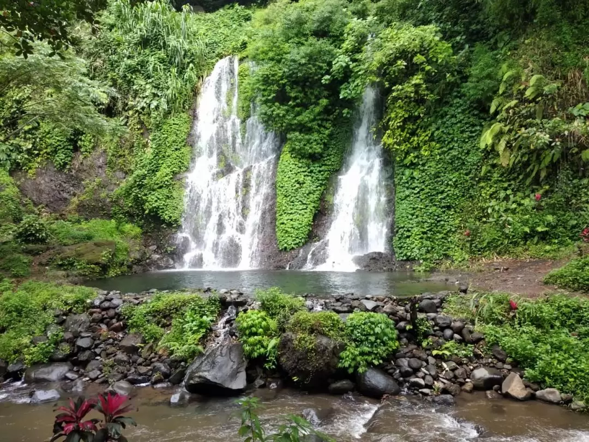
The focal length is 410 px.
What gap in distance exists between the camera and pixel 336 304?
7.07 meters

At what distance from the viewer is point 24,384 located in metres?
6.25

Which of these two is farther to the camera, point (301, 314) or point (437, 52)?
point (437, 52)

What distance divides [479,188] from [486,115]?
7.72 feet

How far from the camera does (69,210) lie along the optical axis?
1684 centimetres

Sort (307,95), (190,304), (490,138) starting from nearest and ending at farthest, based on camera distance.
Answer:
(190,304) → (490,138) → (307,95)

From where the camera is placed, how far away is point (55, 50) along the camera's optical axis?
4238 mm

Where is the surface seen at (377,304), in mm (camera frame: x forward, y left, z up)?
(6898, -1403, -1412)

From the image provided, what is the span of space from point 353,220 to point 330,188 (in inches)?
70.7

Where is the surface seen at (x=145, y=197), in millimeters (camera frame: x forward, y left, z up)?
(16922, 6191, 988)

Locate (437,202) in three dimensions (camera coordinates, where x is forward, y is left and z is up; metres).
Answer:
(12.85, -4.51, 0.60)

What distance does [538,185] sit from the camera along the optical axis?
11070mm

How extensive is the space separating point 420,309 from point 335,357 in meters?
1.93

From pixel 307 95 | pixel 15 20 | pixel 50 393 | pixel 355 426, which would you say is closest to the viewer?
pixel 15 20

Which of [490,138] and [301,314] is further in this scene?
[490,138]

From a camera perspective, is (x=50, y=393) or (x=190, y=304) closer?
(x=50, y=393)

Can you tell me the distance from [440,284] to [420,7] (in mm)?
11011

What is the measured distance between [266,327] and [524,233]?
8021mm

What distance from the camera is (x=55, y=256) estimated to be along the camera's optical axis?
39.8 ft

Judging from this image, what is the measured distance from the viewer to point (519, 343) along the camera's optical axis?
5.80 m

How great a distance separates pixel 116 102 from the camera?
19.2 metres

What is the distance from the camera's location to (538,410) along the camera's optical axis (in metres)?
4.94

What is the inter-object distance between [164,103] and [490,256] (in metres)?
14.8
